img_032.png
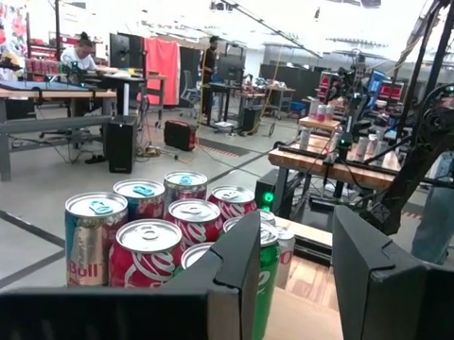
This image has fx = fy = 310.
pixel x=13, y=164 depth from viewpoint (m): 3.43
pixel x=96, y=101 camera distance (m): 3.94
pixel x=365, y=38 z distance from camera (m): 4.84
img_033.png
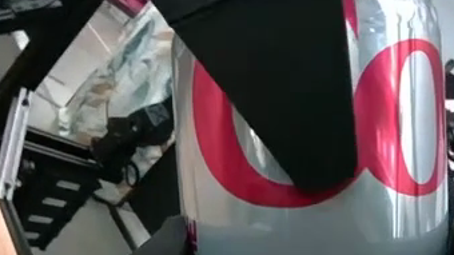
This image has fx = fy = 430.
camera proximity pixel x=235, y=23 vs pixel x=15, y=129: pixel x=235, y=23
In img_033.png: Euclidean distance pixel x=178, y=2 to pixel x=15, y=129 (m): 0.59
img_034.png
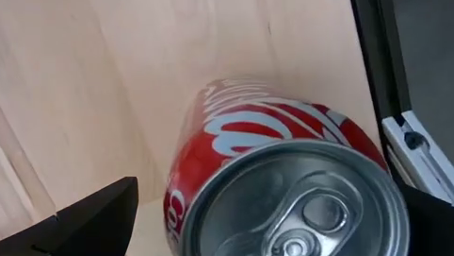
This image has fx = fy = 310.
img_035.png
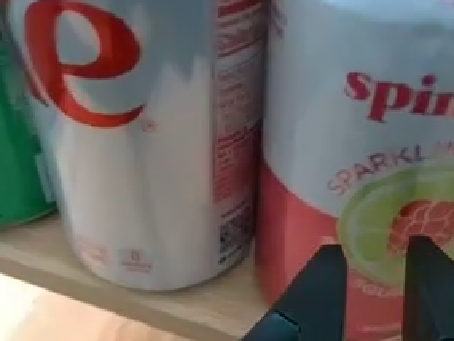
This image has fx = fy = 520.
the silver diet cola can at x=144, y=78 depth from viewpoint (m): 0.11
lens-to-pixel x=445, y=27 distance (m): 0.09
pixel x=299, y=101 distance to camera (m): 0.11
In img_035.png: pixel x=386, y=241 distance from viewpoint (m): 0.12
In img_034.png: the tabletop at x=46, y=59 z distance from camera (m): 0.17
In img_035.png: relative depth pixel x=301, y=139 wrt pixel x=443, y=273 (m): 0.03
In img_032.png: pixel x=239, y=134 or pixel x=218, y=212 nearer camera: pixel x=218, y=212
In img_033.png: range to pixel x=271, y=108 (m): 0.08
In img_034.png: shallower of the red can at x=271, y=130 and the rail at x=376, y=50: red can
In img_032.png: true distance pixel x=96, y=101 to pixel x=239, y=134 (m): 2.80
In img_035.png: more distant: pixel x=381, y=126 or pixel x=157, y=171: pixel x=157, y=171
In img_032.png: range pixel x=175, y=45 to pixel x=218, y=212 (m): 5.89
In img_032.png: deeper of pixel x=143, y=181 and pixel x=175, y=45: pixel x=175, y=45
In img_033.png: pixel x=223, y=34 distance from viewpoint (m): 0.07
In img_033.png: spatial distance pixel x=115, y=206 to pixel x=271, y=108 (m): 2.52
